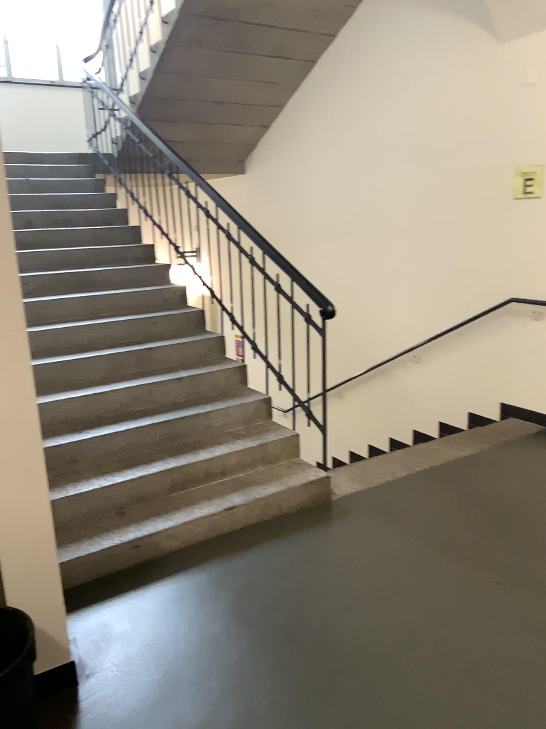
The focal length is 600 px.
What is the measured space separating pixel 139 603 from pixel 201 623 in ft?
1.00

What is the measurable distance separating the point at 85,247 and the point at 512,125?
10.7 feet

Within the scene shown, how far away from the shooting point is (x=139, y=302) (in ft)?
14.4

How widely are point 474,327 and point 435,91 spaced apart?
1840 mm

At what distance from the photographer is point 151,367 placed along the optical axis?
3.81 meters

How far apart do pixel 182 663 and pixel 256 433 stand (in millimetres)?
1600

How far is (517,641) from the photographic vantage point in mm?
2176

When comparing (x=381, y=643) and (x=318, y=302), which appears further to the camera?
(x=318, y=302)

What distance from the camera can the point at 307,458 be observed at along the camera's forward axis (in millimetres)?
3570

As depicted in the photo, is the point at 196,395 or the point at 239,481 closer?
the point at 239,481

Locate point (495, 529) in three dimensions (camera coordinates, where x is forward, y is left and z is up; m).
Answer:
(2.92, -1.08, -0.84)

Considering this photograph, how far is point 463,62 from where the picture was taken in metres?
4.38

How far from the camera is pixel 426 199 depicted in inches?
189

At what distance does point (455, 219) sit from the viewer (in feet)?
15.1

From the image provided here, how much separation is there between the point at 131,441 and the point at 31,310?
133 centimetres

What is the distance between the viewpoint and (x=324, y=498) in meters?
3.31

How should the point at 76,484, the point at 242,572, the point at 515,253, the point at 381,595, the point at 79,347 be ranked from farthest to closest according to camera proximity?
the point at 515,253 → the point at 79,347 → the point at 76,484 → the point at 242,572 → the point at 381,595

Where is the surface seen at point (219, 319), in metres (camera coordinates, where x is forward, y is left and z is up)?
(4.32, 0.38, 0.27)

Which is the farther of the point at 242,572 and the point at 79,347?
the point at 79,347

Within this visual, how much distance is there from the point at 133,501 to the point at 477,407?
2.86 metres

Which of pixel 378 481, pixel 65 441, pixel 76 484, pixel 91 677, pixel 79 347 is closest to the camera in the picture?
pixel 91 677

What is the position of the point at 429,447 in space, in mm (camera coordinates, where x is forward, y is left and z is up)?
(4000, -1043, -599)

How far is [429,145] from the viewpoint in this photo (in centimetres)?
473
